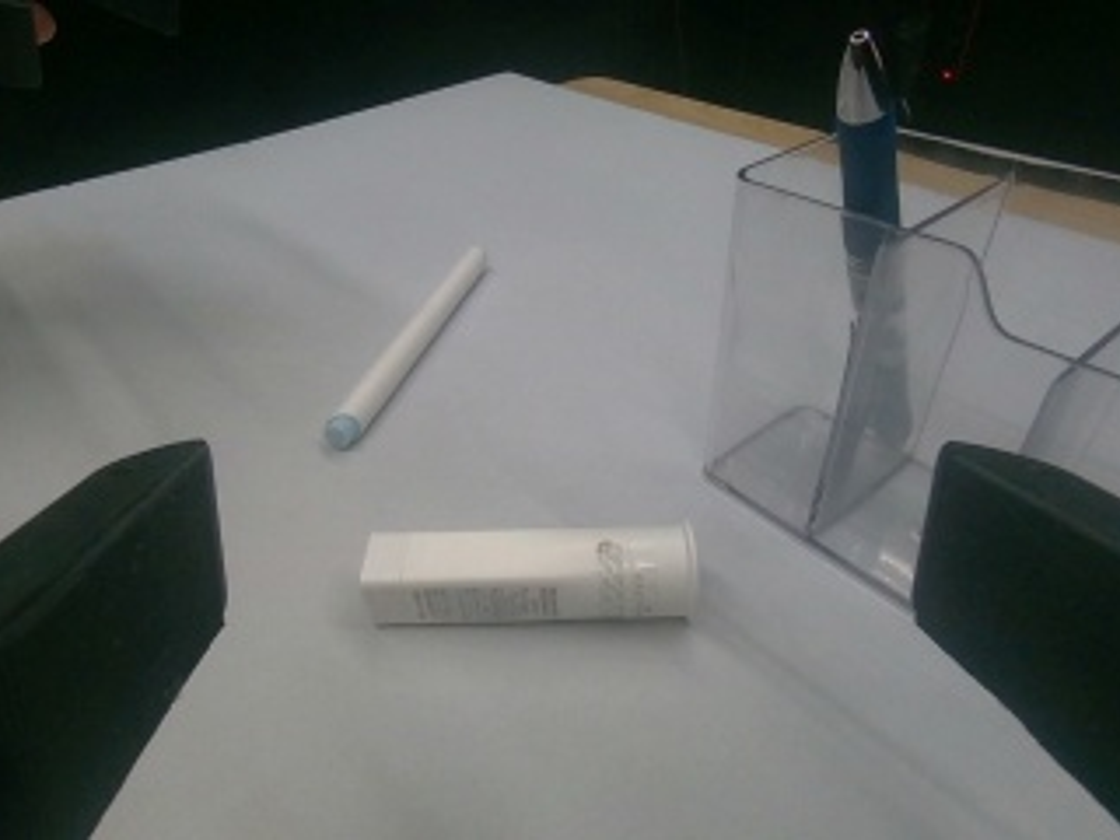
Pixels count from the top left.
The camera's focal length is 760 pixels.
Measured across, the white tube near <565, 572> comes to 0.9 inches.
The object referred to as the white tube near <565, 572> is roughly 3.4 inches long.
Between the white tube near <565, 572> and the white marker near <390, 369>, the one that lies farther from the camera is the white marker.
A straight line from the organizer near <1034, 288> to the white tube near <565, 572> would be 5.7 inches long.
